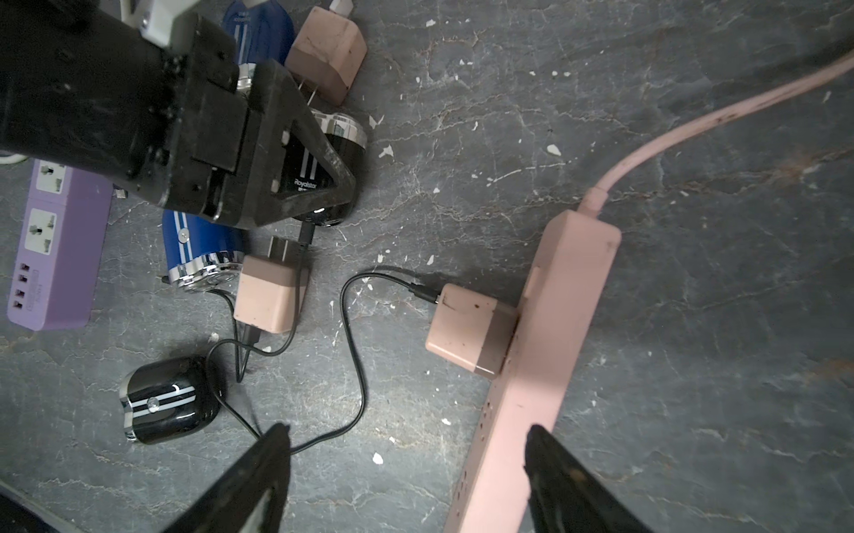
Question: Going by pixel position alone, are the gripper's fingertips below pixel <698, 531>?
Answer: no

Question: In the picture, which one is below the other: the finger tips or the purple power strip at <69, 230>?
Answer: the finger tips

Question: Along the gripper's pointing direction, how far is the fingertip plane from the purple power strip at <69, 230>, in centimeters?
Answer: around 17.4 centimeters

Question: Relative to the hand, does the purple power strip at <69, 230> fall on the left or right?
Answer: left

